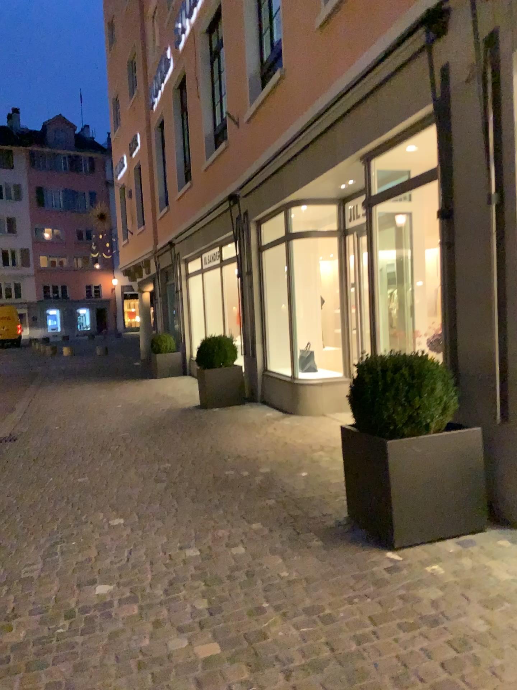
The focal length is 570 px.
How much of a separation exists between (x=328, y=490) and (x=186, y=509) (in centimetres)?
102

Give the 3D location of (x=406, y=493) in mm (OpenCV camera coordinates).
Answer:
(810, 845, 3096)

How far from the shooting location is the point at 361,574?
2826mm

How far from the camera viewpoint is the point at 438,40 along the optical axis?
145 inches

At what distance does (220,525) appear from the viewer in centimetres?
362

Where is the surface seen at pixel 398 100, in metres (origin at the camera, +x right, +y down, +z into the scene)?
(1.04, -1.74, 4.19)

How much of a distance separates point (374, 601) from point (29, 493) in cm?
322

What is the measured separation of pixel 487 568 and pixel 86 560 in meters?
2.15

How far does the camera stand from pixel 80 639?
8.01 feet

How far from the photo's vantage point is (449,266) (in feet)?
11.9

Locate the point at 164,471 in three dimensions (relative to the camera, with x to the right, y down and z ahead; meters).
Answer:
(-0.81, 1.16, 4.95)

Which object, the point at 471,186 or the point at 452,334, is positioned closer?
the point at 471,186

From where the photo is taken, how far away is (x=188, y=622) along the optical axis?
8.19 ft

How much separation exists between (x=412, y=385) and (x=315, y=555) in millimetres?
1072

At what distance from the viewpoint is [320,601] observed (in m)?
2.60

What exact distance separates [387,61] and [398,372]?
2.51m

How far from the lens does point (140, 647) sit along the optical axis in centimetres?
232

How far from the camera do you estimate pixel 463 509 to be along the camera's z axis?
3197mm

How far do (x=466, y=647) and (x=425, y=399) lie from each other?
4.36 ft
